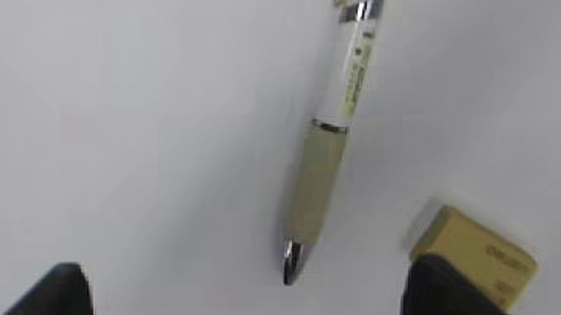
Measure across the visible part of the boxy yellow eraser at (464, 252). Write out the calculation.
Real size ≈ 3.4 cm
Edge pixels: (426, 230), (524, 288)
Apparent size = √((524 − 426)² + (288 − 230)²) = 114 px
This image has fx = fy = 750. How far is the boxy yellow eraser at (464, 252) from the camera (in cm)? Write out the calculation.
Distance = focal length × real size / apparent size = 750 × 3.4 / 114 = 22.4 cm
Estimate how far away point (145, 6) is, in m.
0.216
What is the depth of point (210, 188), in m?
0.231
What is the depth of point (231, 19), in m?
0.217
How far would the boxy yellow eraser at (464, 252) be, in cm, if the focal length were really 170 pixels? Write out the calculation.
Distance = focal length × real size / apparent size = 170 × 3.4 / 114 = 5.1 cm
